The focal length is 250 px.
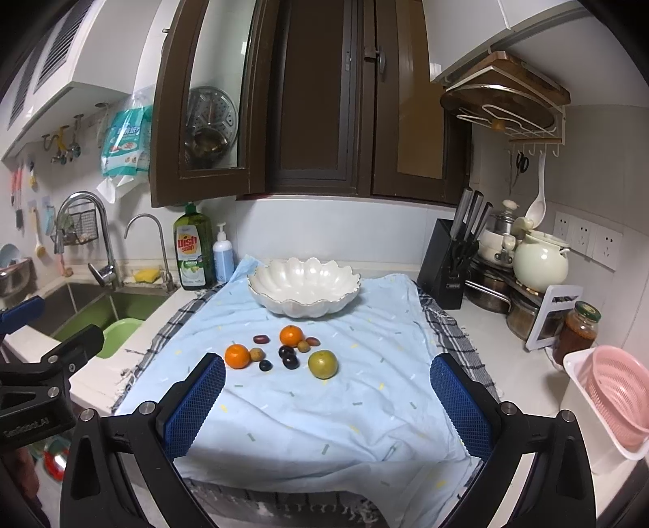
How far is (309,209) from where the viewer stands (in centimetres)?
70.7

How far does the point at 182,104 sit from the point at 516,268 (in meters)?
0.88

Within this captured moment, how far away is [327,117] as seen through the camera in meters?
0.73

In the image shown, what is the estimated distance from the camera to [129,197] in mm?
650

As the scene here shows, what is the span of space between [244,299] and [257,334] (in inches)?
6.43

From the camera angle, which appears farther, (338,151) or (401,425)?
(338,151)

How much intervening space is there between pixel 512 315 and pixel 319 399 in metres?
0.53

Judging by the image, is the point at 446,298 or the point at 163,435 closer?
the point at 163,435

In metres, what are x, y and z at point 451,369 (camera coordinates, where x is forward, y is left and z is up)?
(0.090, -0.051, -0.037)

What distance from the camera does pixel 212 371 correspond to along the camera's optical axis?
92 millimetres

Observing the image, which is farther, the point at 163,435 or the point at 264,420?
the point at 264,420

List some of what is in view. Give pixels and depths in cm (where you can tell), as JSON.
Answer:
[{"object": "green-yellow fruit", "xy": [323, 364], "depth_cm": 37.9}, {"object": "pink basket", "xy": [616, 400]}, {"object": "knife block", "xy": [446, 263], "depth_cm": 59.0}, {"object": "jar", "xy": [577, 330]}, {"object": "white scalloped bowl", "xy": [304, 286], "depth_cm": 70.6}, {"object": "light blue cloth", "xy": [324, 414], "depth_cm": 31.9}]

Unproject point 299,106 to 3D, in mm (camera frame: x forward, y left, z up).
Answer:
(708, 100, 595)

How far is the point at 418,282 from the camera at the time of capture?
74.8 centimetres

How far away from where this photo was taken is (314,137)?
76.0 centimetres

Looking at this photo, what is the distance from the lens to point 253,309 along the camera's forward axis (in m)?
0.58

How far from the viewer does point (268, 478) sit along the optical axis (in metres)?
0.22

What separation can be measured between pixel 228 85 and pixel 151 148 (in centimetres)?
31.7
